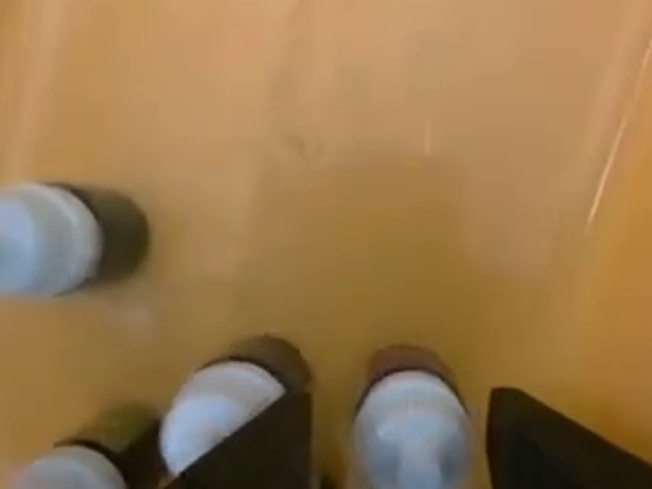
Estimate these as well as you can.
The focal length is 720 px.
more distant: the spot at <181, 351> or the spot at <9, 203>: The spot at <181, 351>
distance from camera to the spot at <357, 364>: 13.7 cm
estimated depth of the spot at <368, 278>: 13.7 cm
sensor-to-spot at <470, 179> distance: 13.5 cm
camera depth of the spot at <135, 113>: 13.9 cm
3D distance between the spot at <470, 179> and the spot at <144, 188>: 6.2 cm
